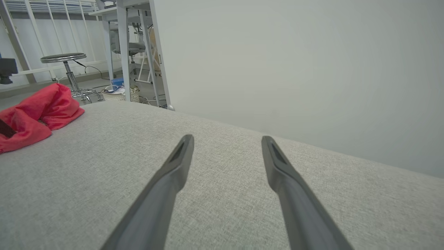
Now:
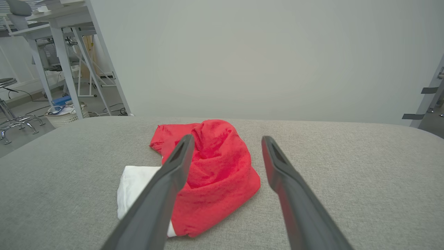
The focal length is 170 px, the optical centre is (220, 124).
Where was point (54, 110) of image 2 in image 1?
[111, 89]
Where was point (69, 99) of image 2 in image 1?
[123, 81]
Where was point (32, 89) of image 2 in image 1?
[104, 68]
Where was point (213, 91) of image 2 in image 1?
[272, 96]
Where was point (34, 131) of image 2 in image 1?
[91, 104]
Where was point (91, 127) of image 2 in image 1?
[106, 113]
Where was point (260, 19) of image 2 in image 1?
out of view
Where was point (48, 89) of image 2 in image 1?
[111, 69]
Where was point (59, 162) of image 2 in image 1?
[30, 155]
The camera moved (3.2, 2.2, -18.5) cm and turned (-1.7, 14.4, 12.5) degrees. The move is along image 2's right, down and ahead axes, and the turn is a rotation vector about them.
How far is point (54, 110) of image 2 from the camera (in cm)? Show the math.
Same point in image 1: (111, 89)
Lens distortion: too large to triangulate
Estimated depth ≈ 137.7 cm
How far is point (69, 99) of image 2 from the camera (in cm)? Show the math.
Same point in image 1: (123, 81)
Lens distortion: too large to triangulate
Estimated depth ≈ 150.2 cm
